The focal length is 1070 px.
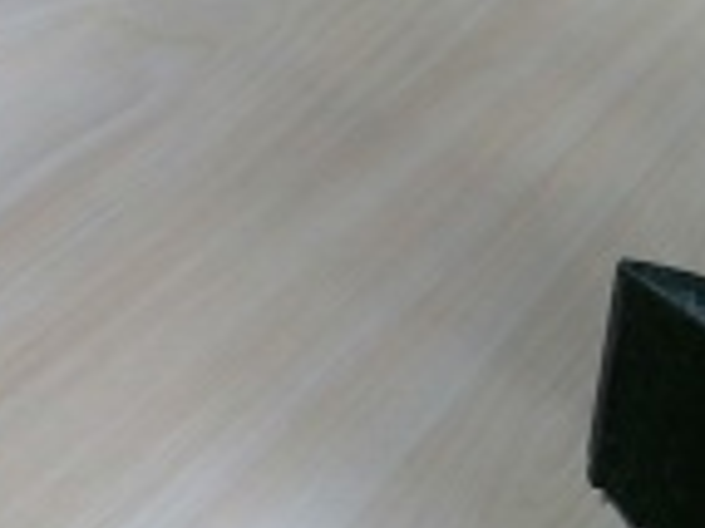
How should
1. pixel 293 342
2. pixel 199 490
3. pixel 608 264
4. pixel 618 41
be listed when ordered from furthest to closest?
pixel 618 41 > pixel 608 264 > pixel 293 342 > pixel 199 490

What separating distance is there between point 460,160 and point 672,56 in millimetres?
149

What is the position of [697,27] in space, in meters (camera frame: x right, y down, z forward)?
(0.144, -0.101, 0.482)

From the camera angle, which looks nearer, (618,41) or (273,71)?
(273,71)

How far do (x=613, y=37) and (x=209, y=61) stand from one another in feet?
0.647

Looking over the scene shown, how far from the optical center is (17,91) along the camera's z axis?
26.4 centimetres

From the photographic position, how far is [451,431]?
1.029ft

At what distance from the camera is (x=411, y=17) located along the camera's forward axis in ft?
1.214

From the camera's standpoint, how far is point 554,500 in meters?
0.329

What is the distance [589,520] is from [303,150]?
14.0cm

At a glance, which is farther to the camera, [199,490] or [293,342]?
[293,342]

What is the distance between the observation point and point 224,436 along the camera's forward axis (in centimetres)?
26.7

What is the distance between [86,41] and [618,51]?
0.235m

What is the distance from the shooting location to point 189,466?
258 mm

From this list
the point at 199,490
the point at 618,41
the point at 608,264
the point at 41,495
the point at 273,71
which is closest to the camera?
the point at 41,495

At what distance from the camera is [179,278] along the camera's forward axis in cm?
27.5

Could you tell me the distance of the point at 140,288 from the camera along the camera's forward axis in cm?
26.7

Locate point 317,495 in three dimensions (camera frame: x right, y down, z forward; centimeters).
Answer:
(-1.0, 6.0, 27.8)

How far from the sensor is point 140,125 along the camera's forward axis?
0.284 metres

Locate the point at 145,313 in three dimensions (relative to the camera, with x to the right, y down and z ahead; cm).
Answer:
(-5.2, 1.2, 26.5)

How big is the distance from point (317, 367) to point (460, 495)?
56 millimetres

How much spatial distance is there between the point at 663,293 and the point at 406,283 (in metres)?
0.229

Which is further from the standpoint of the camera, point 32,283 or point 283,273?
point 283,273
